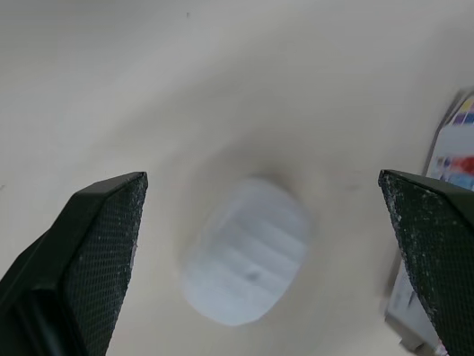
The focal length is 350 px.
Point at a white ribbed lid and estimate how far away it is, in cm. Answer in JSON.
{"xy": [248, 251], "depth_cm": 14.5}
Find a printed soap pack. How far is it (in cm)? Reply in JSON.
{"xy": [452, 153], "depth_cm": 16.2}
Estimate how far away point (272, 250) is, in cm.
14.7
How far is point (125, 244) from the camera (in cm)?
8.4
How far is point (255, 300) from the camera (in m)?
0.144
